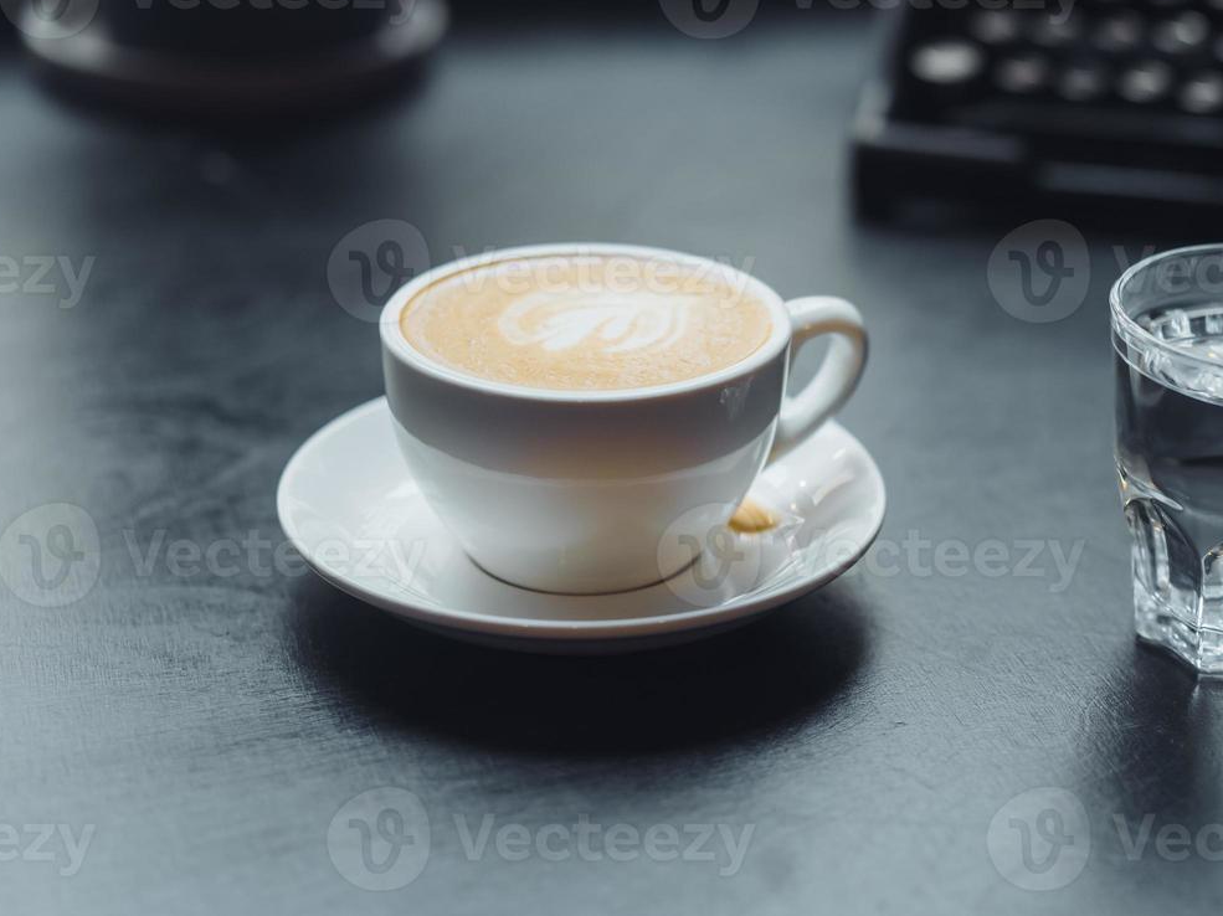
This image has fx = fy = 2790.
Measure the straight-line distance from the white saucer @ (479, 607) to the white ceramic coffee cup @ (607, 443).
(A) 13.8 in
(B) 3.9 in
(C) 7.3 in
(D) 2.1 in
D
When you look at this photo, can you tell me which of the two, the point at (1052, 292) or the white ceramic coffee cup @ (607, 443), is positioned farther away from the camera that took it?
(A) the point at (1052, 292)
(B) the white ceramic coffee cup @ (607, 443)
A
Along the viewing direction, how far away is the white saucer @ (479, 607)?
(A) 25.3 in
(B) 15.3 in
A
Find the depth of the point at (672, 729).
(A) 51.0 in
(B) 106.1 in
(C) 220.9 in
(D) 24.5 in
D
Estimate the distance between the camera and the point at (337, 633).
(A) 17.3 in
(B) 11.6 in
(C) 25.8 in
C
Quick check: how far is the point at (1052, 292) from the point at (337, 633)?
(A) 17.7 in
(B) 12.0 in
B
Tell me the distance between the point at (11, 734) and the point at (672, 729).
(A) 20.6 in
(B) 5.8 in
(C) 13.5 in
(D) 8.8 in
B
